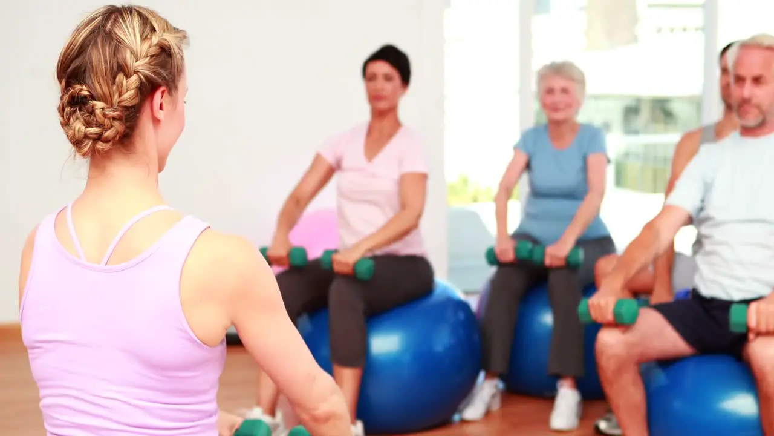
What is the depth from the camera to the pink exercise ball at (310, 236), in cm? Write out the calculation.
Edge pixels: (312, 210), (312, 259)
True size across the line of sight ≈ 18.8 cm
Apparent size = 259 - 210 = 49 px
Focal length ≈ 950 px
Distance = focal length · true size / apparent size = 950 · 18.8 / 49 = 364.5 cm
